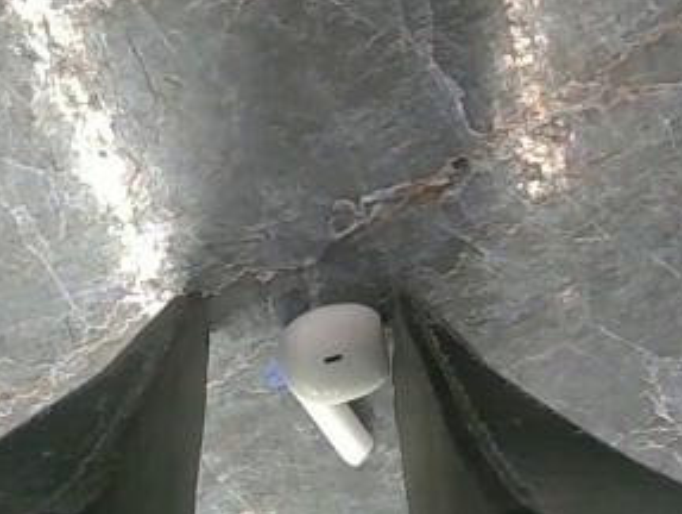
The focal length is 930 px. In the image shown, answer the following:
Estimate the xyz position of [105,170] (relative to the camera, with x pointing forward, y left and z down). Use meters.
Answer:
(0.142, 0.036, -0.013)

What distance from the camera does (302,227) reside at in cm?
14.6

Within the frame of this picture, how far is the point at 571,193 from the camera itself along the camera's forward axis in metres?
0.143

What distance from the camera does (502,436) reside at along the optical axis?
0.091 m

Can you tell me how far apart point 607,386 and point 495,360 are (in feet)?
0.065

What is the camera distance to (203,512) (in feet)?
0.568

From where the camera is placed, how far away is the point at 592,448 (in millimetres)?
89

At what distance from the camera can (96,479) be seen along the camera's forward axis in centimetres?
8.0

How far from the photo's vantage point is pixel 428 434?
106mm

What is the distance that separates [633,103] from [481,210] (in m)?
0.027

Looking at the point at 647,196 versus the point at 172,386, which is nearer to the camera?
the point at 172,386

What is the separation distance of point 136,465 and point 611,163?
87 mm

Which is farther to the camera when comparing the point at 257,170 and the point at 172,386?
the point at 257,170

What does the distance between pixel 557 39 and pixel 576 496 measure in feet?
0.252

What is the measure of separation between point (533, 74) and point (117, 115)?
2.43 inches

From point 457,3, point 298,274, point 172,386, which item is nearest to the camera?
point 172,386

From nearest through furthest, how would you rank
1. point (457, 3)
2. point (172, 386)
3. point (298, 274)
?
point (172, 386) → point (457, 3) → point (298, 274)

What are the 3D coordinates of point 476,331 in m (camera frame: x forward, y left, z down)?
(0.155, -0.022, 0.012)

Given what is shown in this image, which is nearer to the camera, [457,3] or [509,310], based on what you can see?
[457,3]

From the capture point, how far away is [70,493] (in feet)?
0.246

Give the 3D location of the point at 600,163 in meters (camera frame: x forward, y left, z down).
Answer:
(0.140, -0.039, -0.014)

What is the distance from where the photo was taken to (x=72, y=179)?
0.468 feet
